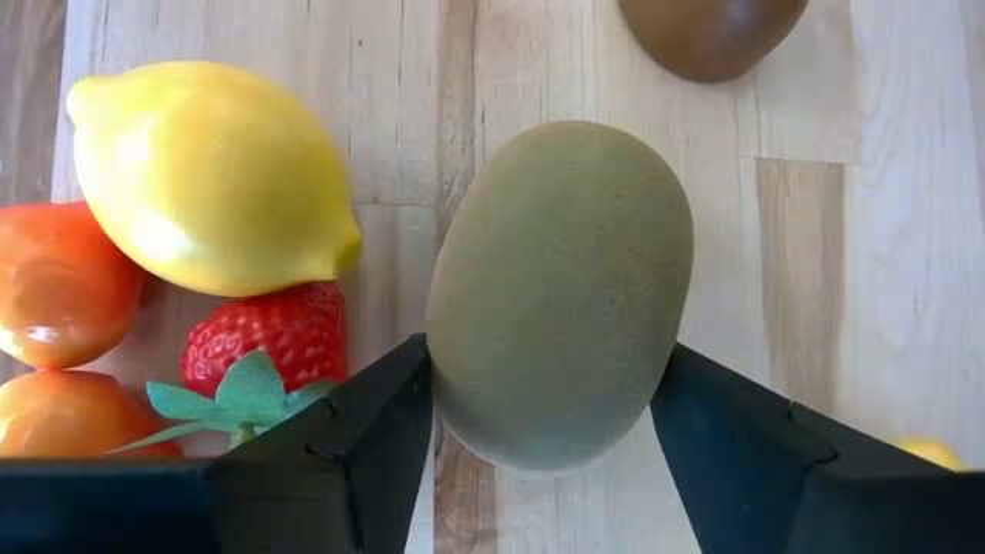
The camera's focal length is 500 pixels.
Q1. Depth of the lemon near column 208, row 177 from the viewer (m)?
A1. about 0.083 meters

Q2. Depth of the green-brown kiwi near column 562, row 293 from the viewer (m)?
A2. about 0.084 meters

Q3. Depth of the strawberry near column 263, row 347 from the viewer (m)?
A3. about 0.090 meters

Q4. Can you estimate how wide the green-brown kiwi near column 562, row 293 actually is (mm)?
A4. about 46 millimeters

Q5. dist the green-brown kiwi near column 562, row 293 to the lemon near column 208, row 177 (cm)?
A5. about 6.2 centimeters

